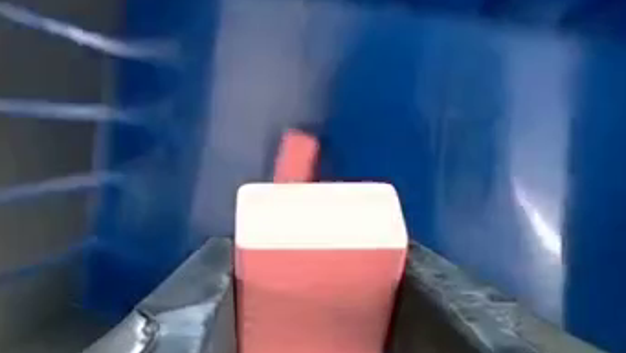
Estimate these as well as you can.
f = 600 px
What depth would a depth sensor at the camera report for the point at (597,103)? It's roughly 26.8 cm from the lens.
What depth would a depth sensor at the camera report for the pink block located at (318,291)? It's roughly 8.5 cm from the lens.
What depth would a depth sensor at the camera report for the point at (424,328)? It's roughly 8.0 cm from the lens.
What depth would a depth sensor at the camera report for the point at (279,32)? It's roughly 27.8 cm from the lens.
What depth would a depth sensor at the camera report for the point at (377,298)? It's roughly 8.8 cm from the lens.
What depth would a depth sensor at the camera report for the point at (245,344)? It's roughly 9.1 cm from the lens.
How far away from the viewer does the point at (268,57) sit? I'd say 27.9 cm.
